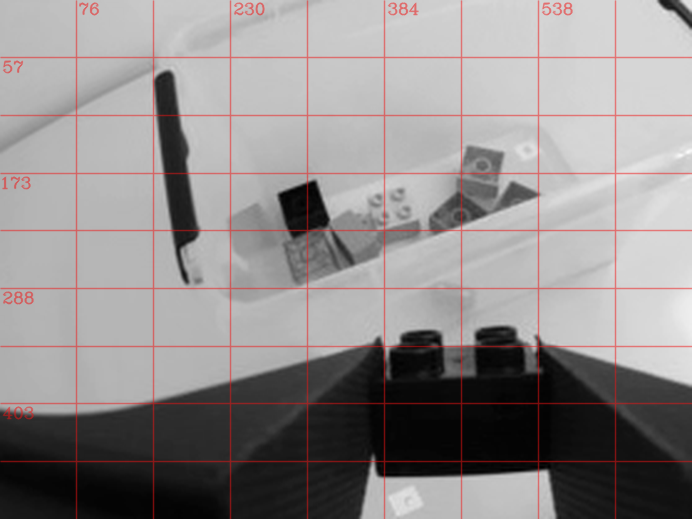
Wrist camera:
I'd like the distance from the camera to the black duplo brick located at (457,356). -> 0.106m
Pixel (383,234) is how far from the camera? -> 0.398m
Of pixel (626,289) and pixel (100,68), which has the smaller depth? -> pixel (626,289)
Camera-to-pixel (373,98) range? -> 0.368m
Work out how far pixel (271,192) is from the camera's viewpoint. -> 0.415m
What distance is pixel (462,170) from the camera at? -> 0.405m
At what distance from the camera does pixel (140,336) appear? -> 0.412m
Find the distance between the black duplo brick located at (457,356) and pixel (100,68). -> 0.543m
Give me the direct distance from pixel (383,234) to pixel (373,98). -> 0.096m
